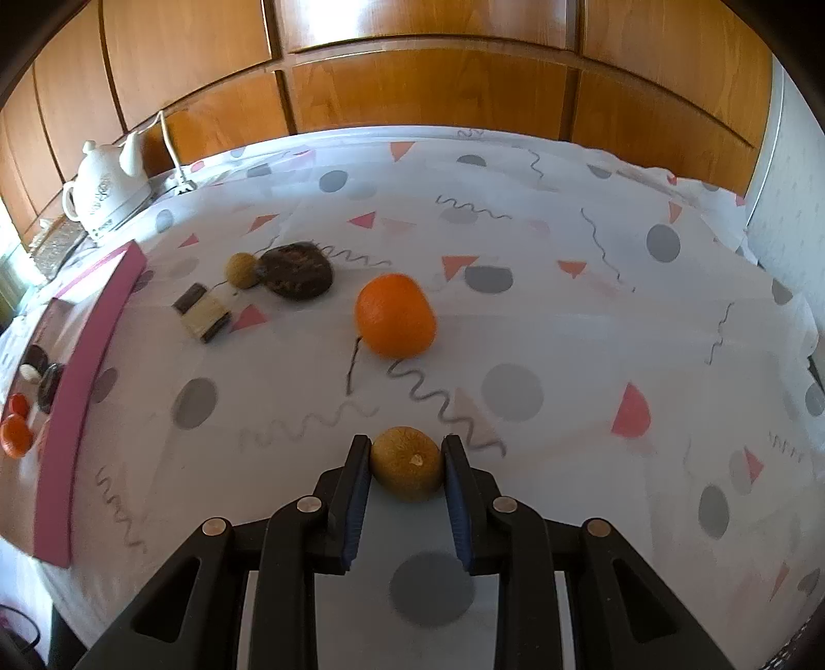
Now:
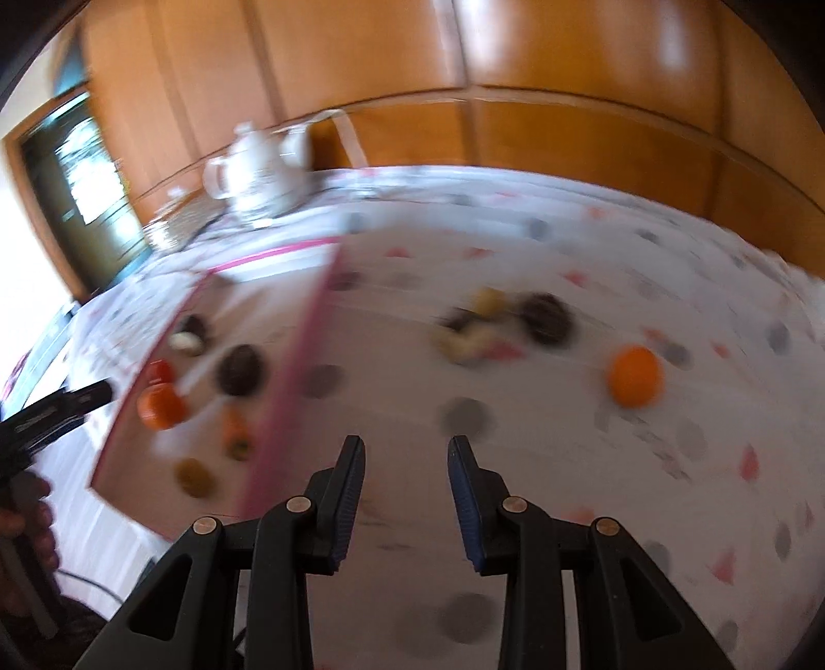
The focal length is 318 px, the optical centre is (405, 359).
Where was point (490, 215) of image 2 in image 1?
[285, 178]
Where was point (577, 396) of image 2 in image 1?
[319, 354]
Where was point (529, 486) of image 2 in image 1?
[243, 474]
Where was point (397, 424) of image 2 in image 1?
[141, 417]
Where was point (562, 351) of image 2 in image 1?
[314, 304]
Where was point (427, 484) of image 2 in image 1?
[156, 477]
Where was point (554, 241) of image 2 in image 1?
[350, 189]
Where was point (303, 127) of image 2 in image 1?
[135, 135]
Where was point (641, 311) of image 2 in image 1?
[443, 239]
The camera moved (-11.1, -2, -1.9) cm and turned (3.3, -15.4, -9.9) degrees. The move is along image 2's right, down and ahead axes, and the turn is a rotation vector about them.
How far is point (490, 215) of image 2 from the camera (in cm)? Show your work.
In image 1: (285, 178)
Lens distortion: too large to triangulate
Estimated depth ≈ 32.6 cm
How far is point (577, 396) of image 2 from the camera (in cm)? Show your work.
In image 1: (319, 354)
Lens distortion: too large to triangulate
Estimated depth ≈ 18.2 cm
